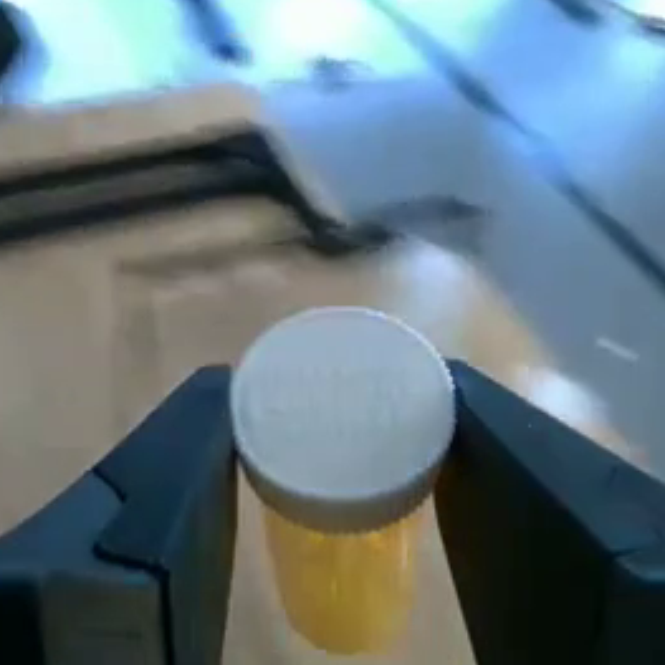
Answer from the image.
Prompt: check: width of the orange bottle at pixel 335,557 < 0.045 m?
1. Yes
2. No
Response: 1. Yes

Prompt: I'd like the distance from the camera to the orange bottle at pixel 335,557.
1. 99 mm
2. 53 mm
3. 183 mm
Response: 1. 99 mm

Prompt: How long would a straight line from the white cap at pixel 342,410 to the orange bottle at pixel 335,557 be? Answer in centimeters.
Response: 2.1 cm.

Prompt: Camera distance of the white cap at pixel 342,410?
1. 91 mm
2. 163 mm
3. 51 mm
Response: 1. 91 mm

